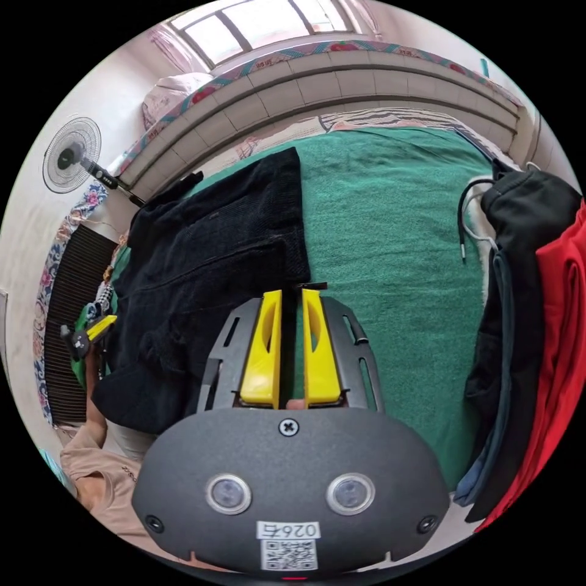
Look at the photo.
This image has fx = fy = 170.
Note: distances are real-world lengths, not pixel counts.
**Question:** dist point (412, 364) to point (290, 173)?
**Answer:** ~35.7 centimetres

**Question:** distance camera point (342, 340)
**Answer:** ~8.0 centimetres

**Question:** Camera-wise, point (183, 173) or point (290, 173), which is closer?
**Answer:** point (290, 173)

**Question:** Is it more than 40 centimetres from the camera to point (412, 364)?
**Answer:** no

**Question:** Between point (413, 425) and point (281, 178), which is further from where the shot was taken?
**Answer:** point (281, 178)

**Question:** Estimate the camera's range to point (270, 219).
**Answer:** ~26.1 centimetres

